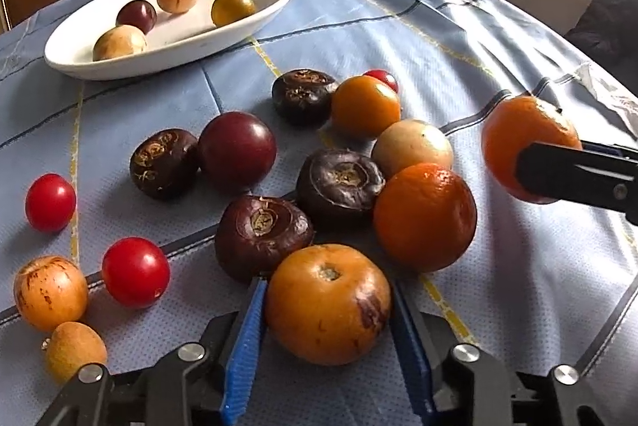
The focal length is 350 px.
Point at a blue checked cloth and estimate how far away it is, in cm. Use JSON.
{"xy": [444, 1], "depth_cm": 35.2}
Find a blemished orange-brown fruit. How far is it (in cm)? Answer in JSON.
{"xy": [326, 303], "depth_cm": 10.2}
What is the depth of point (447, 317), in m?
0.133
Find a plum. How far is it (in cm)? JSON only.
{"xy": [236, 148], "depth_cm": 15.4}
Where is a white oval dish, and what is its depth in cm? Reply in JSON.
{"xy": [243, 27], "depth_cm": 22.4}
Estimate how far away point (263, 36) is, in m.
0.277
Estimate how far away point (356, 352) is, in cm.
10.2
